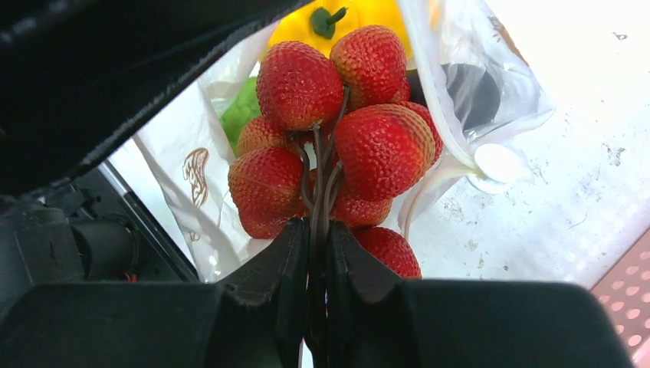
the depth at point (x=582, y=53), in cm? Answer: 27.4 cm
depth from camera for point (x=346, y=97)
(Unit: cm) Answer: 13.6 cm
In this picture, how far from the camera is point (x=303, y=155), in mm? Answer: 149 mm
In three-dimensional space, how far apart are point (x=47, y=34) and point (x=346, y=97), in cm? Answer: 10.4 cm
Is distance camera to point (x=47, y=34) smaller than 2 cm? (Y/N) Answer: N
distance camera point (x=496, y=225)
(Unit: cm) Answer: 28.6 cm
